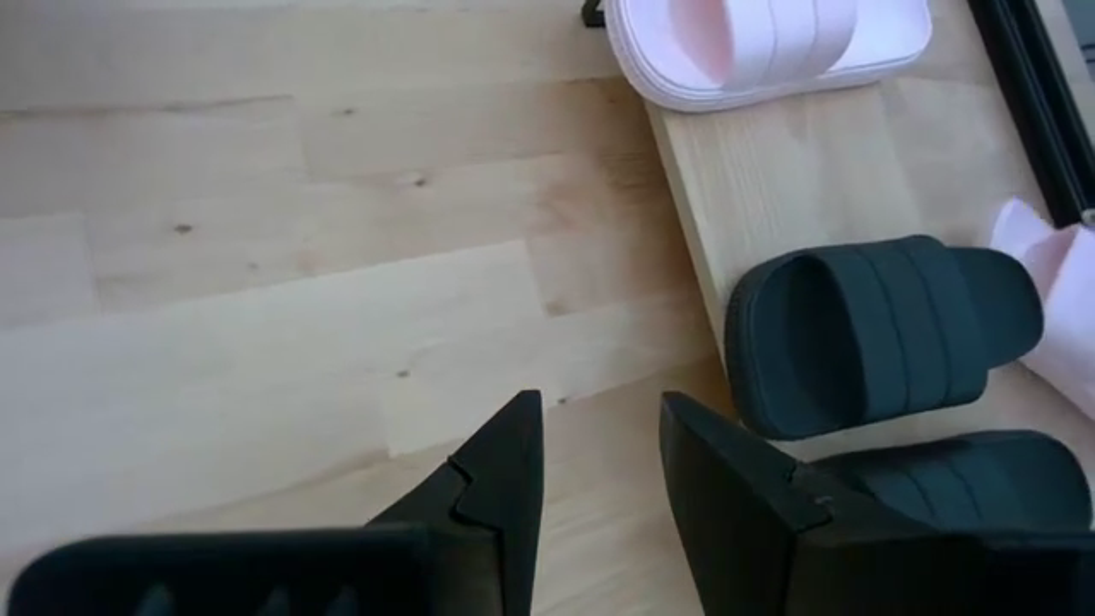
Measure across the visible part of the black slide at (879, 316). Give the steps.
Physical span ≈ 8.5 cm
Opposite edges: (864, 244), (900, 415)
Apparent span = √((900 - 864)² + (415 - 244)²) = 175 px
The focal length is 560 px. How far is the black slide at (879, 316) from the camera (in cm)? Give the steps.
Distance from the camera = focal length · physical span / apparent span = 560 · 8.5 / 175 = 27.2 cm
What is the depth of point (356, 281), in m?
0.268
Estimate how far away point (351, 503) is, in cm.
24.8
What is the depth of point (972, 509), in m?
0.264
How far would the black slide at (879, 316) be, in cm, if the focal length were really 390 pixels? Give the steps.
Distance from the camera = focal length · physical span / apparent span = 390 · 8.5 / 175 = 18.9 cm
